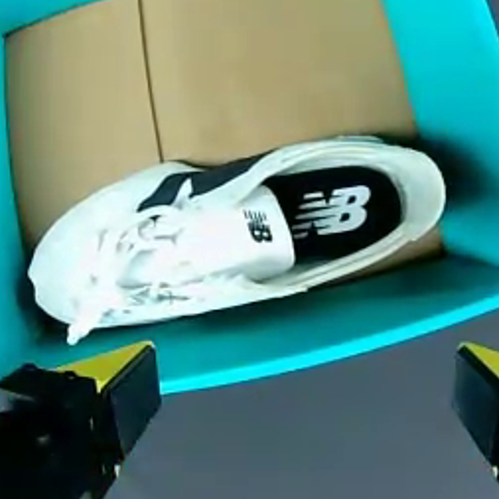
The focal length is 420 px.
Q1. A sideways reach starts at the black insole located at column 338, row 208 and ends at the shoe located at column 174, row 241. Which image direction is that, right or left?
A1. left

Q2. To shift a digital zoom from framing the shoe located at column 174, row 241 to framing the black insole located at column 338, row 208, which horizontal direction must the view pan in the image, left or right?
A2. right

